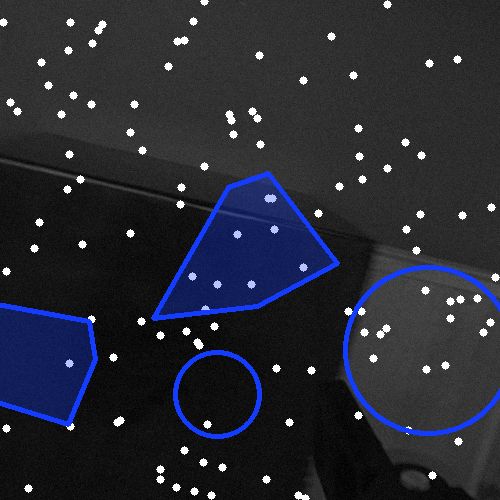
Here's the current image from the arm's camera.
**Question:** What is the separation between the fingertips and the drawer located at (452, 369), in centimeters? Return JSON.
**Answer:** {"value_cm": 40}

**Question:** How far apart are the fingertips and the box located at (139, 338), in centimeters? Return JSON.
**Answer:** {"value_cm": 22}

